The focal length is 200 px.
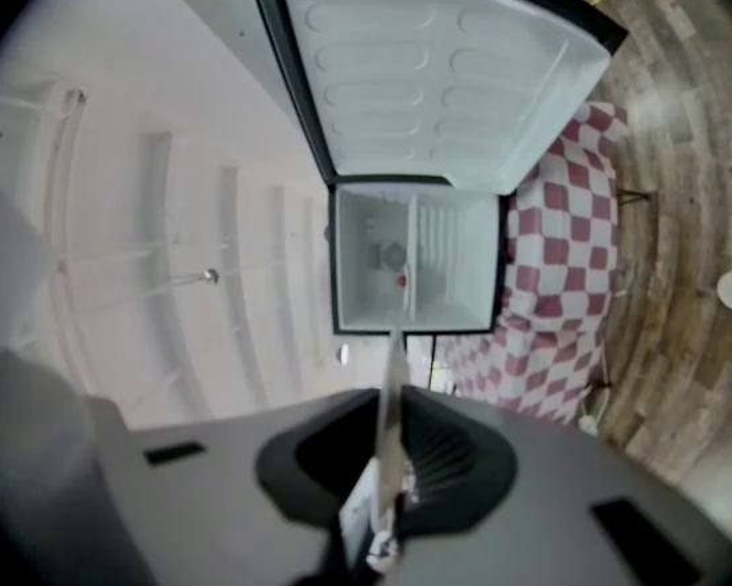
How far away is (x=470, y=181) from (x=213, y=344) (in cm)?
353.0

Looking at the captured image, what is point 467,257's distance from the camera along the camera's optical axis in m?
0.629

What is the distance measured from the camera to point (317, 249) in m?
3.475

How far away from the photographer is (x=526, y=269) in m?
0.388

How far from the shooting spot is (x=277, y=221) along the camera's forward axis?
129.95 inches

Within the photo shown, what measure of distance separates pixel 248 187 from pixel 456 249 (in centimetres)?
380.4

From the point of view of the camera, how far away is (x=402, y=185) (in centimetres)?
43.7

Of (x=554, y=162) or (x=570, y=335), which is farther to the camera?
(x=570, y=335)

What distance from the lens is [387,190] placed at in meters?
0.477

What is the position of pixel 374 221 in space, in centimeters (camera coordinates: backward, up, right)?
(-66.9, 24.8, 2.5)

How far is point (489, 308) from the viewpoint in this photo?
495 millimetres

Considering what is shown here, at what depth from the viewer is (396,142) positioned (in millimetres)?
317

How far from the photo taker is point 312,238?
11.283 feet

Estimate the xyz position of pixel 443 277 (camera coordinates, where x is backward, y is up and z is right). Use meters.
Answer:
(-0.684, 0.056, 0.278)

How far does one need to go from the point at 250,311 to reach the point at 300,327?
3.238ft

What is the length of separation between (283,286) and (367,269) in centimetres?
335.3

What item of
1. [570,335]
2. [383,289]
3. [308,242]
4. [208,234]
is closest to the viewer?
[570,335]

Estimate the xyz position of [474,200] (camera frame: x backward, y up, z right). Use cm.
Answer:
(-50.0, 27.3, 31.0)

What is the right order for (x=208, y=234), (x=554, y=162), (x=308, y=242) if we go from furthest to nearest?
(x=308, y=242) → (x=208, y=234) → (x=554, y=162)

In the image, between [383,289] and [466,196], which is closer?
[466,196]

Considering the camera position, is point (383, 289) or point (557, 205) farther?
point (383, 289)

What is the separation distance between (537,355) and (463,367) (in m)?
0.408

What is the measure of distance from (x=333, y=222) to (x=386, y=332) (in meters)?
0.315
